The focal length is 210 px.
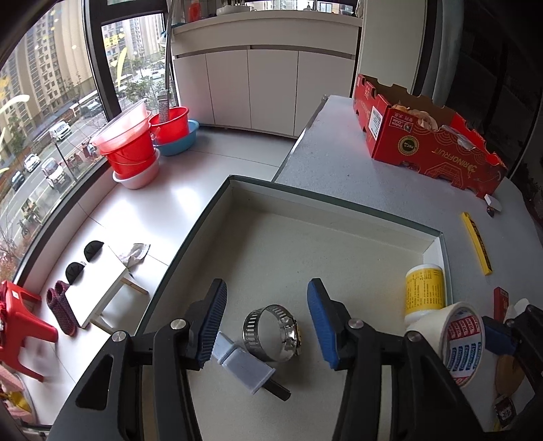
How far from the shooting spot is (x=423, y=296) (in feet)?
0.372

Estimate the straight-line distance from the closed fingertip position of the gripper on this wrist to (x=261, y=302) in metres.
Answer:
0.022

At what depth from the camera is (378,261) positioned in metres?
0.163

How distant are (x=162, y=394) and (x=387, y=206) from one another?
0.250m

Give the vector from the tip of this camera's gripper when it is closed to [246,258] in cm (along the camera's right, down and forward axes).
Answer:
(-1.6, -1.4, 3.5)

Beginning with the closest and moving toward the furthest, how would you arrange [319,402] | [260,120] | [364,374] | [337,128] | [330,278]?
[364,374]
[319,402]
[330,278]
[337,128]
[260,120]

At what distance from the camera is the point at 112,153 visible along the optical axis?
802mm

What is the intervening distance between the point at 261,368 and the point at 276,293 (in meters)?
0.064

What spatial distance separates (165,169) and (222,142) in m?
0.405

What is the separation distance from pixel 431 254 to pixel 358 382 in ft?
0.534

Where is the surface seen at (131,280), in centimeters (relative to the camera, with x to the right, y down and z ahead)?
(-50.1, 18.0, 64.3)

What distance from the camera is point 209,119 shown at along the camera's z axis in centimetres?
128.9

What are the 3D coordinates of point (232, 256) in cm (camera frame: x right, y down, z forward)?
(-2.7, 2.0, 16.7)

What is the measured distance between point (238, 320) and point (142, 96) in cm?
157.3

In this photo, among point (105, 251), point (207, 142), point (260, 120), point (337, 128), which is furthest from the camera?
point (207, 142)

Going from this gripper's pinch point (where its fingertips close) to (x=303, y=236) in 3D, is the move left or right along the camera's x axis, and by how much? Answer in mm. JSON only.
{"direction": "right", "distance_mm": 33}

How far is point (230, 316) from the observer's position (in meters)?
0.138

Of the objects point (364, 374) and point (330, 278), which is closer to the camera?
point (364, 374)

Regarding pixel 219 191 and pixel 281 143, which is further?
pixel 281 143

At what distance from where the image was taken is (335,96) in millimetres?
439

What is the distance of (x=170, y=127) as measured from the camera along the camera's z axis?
1055 mm

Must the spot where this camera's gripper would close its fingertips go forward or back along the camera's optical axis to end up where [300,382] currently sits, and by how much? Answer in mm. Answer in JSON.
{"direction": "back", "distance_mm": 21}

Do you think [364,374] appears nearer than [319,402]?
Yes

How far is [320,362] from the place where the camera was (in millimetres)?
117

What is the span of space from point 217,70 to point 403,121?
3.987 feet

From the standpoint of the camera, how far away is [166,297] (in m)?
0.122

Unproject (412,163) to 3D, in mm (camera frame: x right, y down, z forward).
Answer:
(219, -103, 245)
